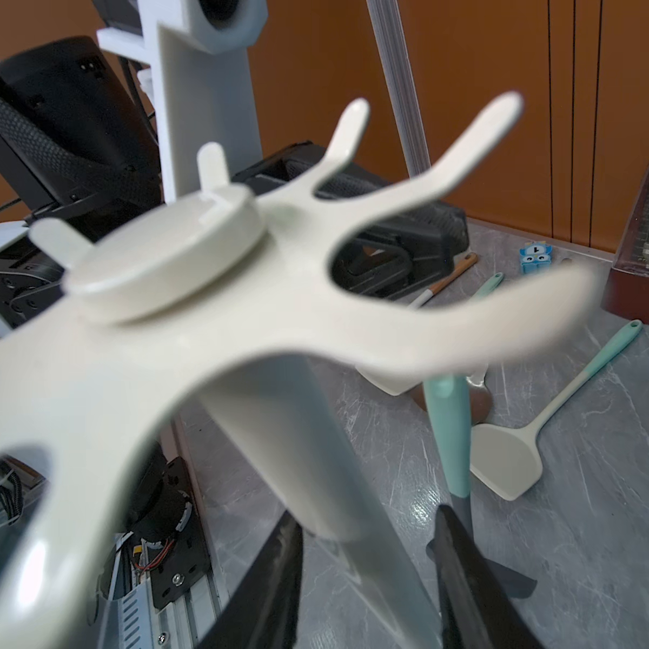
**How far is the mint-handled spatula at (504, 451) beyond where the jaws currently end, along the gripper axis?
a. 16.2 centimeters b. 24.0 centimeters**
b

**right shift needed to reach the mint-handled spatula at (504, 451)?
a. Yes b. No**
a

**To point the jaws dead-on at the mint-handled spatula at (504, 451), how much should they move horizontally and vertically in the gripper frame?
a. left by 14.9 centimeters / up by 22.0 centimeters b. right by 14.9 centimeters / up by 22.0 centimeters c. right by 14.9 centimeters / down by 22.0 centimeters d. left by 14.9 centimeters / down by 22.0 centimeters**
c

